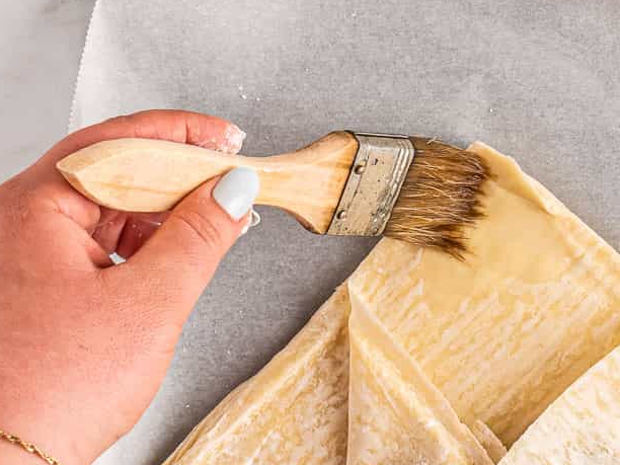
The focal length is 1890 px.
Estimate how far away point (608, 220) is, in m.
0.630
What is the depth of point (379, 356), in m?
0.608
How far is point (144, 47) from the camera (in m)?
0.627
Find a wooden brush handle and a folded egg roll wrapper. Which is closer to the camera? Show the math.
Wooden brush handle: pixel (189, 168), depth ≈ 55.9 cm
Folded egg roll wrapper: pixel (497, 391), depth ≈ 61.8 cm
Compare the depths: 55.9 < 61.8
Closer: wooden brush handle
